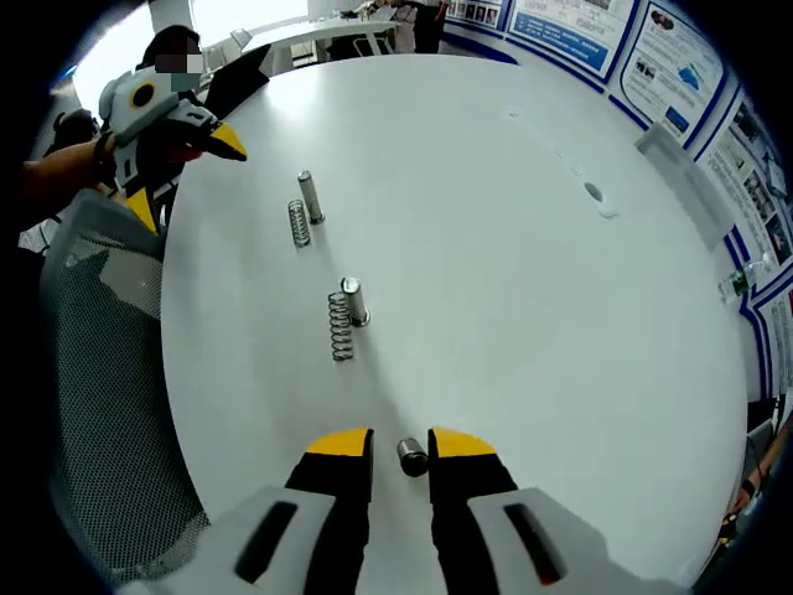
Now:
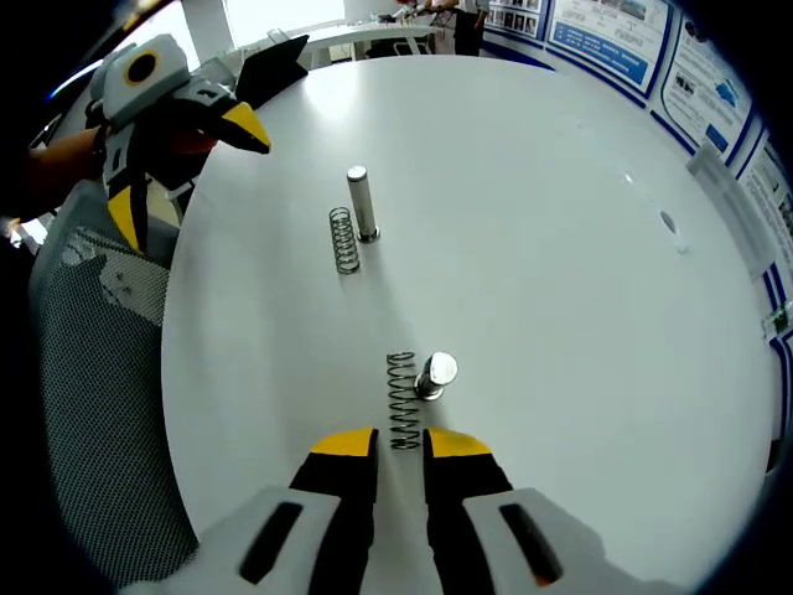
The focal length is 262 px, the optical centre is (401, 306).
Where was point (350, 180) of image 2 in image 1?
[300, 180]
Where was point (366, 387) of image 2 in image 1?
[314, 322]
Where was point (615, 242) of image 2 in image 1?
[526, 213]
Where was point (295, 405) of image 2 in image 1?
[265, 340]
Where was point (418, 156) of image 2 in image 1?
[358, 155]
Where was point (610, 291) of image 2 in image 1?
[514, 251]
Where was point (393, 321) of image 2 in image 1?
[333, 277]
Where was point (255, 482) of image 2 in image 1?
[236, 406]
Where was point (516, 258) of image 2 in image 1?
[427, 229]
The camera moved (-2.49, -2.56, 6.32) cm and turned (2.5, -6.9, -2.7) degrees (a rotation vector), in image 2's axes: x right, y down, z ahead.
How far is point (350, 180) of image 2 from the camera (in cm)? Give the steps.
In image 1: (300, 180)
Lens distortion: too large to triangulate
Estimated depth ≈ 12.8 cm
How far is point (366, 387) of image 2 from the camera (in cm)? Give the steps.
In image 1: (314, 322)
Lens distortion: small
Without the rotation = (314, 322) rotated by (-2.5, 6.9, 2.7) degrees = (347, 330)
Shift in y = 330 − 387 = -57 px
Pixels from centre = 330 − 306 = 24 px
Depth = (focal length × move down − pixels from centre × move ahead) ÷ shift = (262 × (-2.56) − 24 × 6.32) ÷ (-57) = (-670.72 − 151.68) ÷ (-57) = -822.4 ÷ (-57) = 14.4 cm
